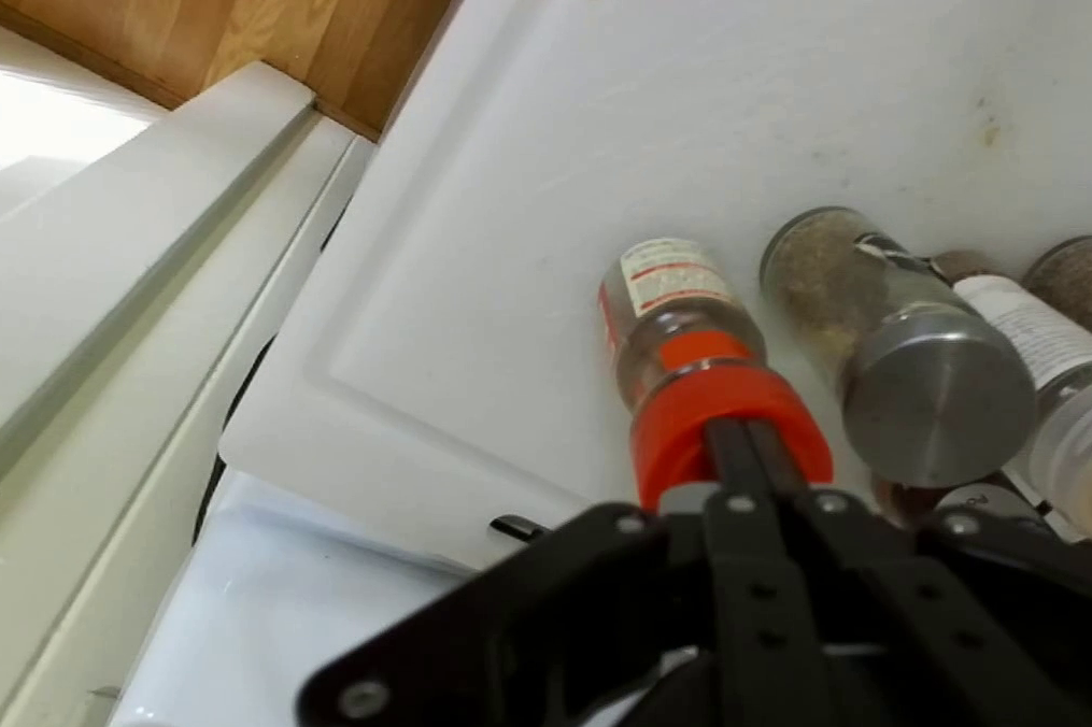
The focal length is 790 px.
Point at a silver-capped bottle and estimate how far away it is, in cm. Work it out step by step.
Location: (937, 398)
Endpoints: (834, 380), (966, 302)
Size in pixels = √((966 - 834)² + (380 - 302)²) = 153 px
True size ≈ 3.9 cm
Distance = focal length · true size / size in pixels = 790 · 3.9 / 153 = 20.1 cm
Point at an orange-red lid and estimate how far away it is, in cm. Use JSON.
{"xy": [667, 426], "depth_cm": 16.9}
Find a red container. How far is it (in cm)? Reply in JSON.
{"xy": [672, 296], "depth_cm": 21.4}
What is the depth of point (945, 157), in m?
0.26
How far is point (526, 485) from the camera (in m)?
0.31
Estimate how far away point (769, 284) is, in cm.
25.1
